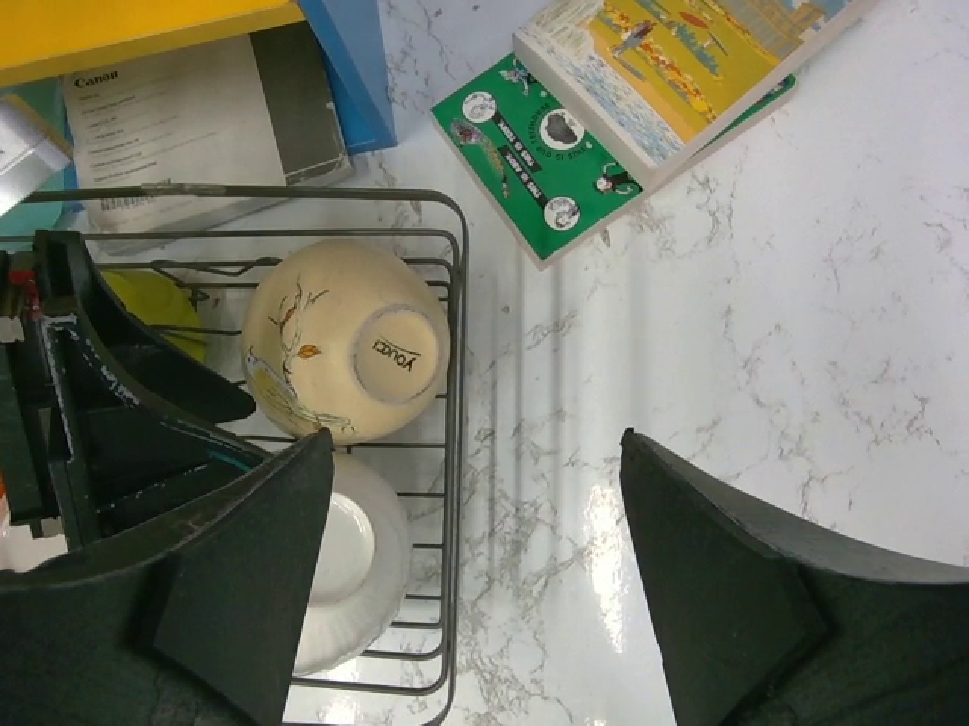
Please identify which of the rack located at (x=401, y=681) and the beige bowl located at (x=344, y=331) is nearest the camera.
the beige bowl
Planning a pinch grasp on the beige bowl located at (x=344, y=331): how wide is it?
0.102 m
